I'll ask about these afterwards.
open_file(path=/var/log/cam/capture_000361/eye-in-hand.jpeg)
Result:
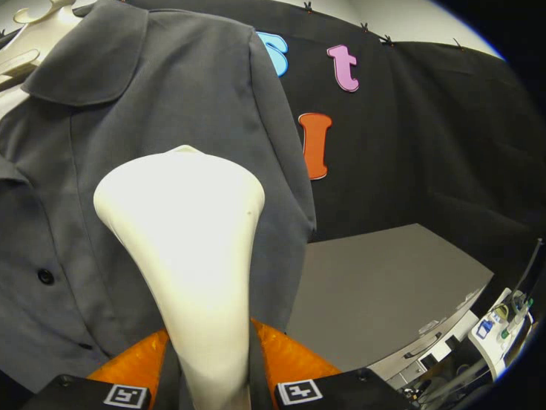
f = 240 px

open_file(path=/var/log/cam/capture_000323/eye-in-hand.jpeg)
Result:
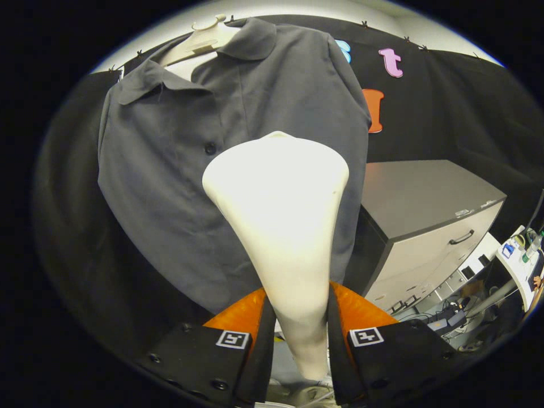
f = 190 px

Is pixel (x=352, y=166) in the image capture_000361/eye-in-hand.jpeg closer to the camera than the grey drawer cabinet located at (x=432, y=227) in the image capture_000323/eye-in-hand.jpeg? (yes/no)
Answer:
no
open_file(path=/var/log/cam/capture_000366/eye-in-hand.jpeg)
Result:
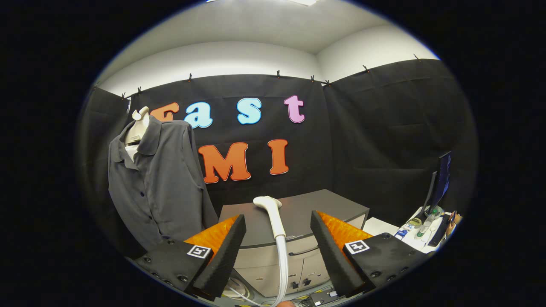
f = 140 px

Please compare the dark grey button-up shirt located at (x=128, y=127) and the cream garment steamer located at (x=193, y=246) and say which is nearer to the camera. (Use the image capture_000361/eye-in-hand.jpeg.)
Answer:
the cream garment steamer
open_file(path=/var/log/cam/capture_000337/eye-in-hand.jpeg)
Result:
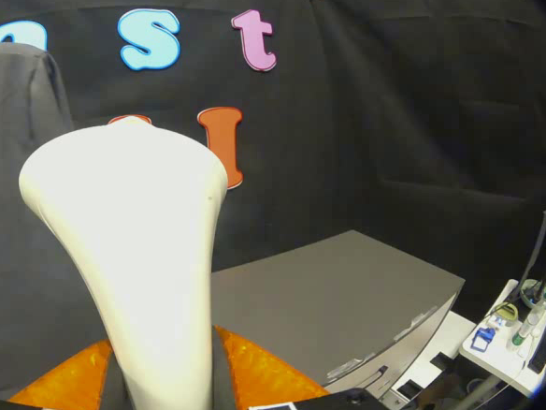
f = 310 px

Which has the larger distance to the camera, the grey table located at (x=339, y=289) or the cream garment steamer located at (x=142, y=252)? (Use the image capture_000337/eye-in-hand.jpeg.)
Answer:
the grey table
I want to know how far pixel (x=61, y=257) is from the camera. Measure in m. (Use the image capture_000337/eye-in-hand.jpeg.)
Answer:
0.198 m
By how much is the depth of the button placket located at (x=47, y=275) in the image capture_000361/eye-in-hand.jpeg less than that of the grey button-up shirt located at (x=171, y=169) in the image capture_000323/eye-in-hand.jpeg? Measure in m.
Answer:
0.114 m
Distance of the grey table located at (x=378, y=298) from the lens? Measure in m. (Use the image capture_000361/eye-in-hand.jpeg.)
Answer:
0.355 m
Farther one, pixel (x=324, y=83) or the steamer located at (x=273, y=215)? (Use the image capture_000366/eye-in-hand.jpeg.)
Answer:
pixel (x=324, y=83)
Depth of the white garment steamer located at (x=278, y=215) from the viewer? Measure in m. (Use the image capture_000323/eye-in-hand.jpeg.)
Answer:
0.109 m
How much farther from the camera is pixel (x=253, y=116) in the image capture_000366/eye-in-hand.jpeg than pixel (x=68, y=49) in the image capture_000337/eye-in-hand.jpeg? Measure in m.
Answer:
0.468 m
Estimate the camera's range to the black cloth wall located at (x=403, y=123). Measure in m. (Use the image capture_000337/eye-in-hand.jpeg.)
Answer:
1.158 m
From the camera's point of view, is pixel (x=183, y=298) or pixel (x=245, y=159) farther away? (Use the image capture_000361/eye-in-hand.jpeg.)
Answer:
pixel (x=245, y=159)
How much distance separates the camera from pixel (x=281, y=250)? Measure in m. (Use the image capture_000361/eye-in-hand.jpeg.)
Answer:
0.215 m
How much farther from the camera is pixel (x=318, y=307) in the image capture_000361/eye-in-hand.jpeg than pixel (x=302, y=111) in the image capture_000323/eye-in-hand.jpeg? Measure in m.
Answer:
0.107 m
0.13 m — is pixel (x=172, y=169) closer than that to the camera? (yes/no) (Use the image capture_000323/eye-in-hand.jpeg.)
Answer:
no
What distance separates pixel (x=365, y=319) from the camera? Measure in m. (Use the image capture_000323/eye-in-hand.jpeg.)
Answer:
0.072 m
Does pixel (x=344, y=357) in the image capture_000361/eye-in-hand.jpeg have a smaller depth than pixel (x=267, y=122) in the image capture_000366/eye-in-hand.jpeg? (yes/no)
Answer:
yes
